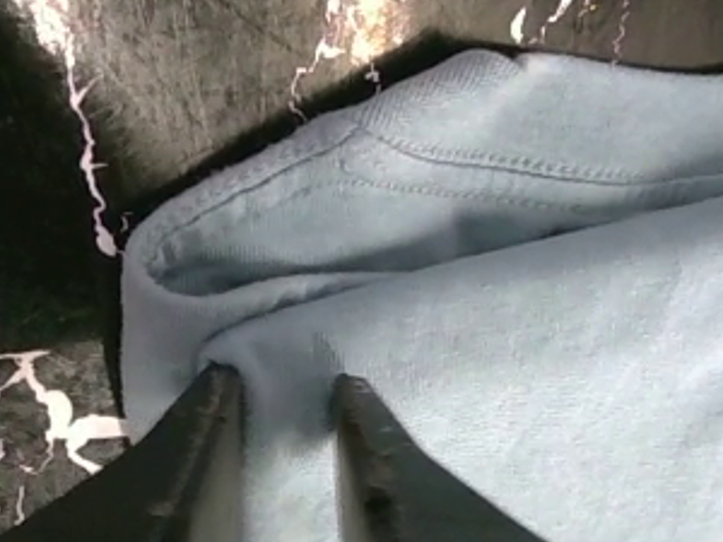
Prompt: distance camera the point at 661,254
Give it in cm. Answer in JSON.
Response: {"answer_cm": 18.0}

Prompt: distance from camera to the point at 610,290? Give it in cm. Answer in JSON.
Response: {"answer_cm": 17.5}

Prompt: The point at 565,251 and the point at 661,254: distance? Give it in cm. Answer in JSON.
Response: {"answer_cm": 2.0}

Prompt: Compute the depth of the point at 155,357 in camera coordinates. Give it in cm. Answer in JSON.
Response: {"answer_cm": 15.0}

